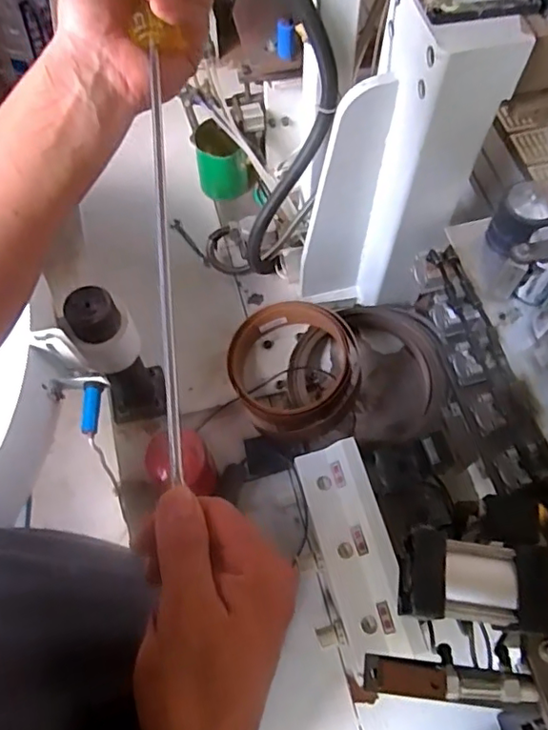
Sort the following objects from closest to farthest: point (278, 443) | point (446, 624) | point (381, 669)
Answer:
point (381, 669), point (446, 624), point (278, 443)

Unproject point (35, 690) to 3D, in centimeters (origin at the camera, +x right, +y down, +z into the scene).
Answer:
(-9.6, 13.2, 23.3)

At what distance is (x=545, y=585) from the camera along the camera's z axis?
0.487m

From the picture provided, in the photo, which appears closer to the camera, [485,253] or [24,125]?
[24,125]

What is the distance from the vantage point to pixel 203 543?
0.264m

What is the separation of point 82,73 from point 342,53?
55.9 centimetres

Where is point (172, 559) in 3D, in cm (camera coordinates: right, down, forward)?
(-4.6, 8.9, 26.2)

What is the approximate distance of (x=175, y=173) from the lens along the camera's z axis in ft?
3.797

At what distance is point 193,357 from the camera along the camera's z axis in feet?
3.246

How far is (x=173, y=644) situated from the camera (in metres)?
0.241

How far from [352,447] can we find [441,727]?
0.392m

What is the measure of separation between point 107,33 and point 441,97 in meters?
0.404

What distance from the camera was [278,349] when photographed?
1007mm

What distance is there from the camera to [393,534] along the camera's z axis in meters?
0.779

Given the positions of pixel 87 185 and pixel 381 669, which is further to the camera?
pixel 381 669

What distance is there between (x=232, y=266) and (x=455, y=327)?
1.658ft

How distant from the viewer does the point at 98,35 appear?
34.5 cm

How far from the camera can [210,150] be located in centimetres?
109.4

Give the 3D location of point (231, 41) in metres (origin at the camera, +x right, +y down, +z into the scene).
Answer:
(-0.098, -0.746, 1.314)

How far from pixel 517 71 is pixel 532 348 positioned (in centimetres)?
30.7

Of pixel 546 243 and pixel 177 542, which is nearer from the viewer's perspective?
pixel 177 542

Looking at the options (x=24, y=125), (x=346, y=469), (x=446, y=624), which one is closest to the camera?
(x=24, y=125)

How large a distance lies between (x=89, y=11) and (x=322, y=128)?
57.6 centimetres
